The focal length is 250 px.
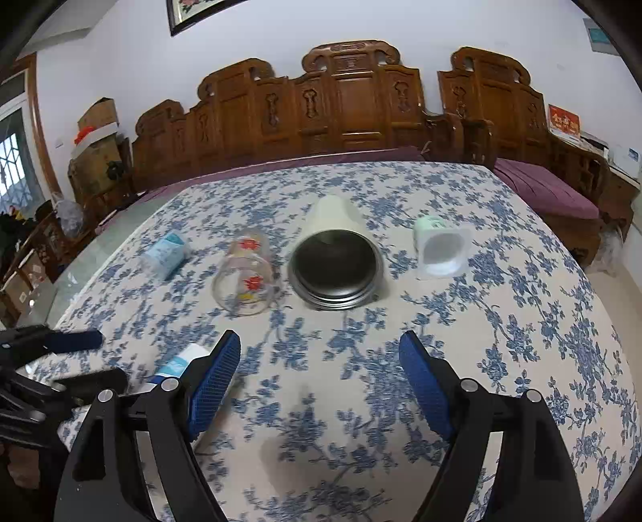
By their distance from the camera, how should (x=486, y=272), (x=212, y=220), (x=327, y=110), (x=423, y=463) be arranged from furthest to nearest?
(x=327, y=110), (x=212, y=220), (x=486, y=272), (x=423, y=463)

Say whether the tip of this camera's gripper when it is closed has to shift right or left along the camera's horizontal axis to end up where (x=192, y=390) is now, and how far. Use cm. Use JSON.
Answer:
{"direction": "left", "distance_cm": 4.5}

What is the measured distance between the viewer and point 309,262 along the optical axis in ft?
0.832

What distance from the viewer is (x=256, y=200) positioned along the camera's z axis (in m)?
0.525

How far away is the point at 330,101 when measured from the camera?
1.085m

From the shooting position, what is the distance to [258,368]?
0.698 feet

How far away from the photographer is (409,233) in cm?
34.3

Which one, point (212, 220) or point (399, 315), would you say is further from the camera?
point (212, 220)

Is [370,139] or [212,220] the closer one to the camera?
[212,220]

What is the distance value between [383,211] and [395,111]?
996 mm

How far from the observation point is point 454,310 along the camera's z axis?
0.227 meters

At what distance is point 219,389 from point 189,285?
28.6 cm

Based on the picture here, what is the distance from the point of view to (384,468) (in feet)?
0.425

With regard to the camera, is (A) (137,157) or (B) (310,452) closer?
(B) (310,452)

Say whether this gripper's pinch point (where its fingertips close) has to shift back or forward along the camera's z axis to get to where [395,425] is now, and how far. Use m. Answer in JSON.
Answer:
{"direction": "forward", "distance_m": 0.026}

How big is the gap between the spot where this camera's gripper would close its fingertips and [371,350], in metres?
0.101

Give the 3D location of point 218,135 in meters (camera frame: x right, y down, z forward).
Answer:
(-0.633, -0.841, 1.284)

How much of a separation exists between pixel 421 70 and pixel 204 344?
1478 mm

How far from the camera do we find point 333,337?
9.02 inches

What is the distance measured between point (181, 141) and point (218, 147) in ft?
1.133

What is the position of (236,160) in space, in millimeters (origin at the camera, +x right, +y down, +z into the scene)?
(-502, -671, 1332)

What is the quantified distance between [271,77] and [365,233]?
1.405 meters

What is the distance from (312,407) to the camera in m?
0.178

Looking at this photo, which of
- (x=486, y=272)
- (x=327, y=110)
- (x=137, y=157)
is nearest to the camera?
(x=486, y=272)

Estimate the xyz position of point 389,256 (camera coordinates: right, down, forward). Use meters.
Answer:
(0.089, -0.018, 0.309)

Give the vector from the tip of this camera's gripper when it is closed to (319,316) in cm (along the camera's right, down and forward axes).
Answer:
(-0.2, 1.0, 12.3)

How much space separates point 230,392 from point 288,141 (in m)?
1.325
